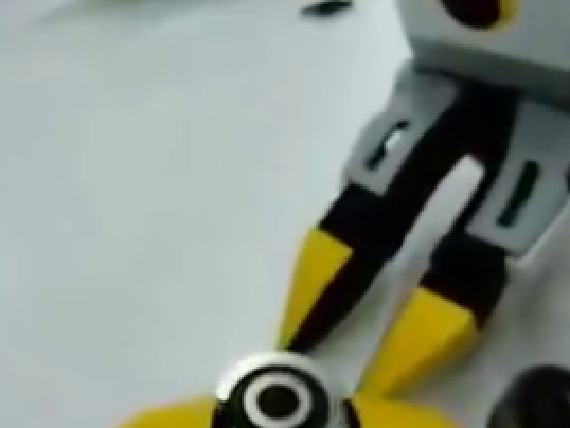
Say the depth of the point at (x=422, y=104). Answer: About 0.172 m
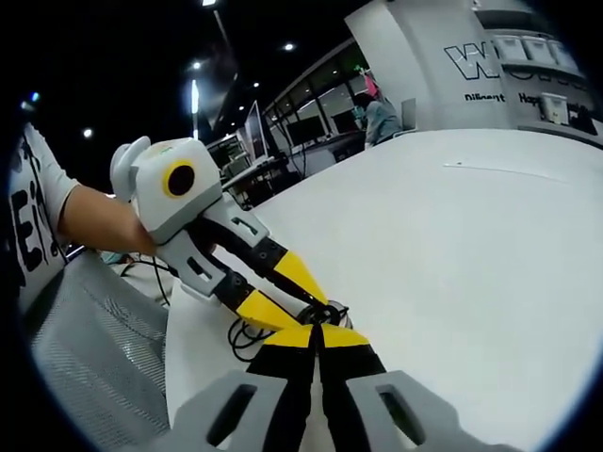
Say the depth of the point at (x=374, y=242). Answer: About 0.221 m
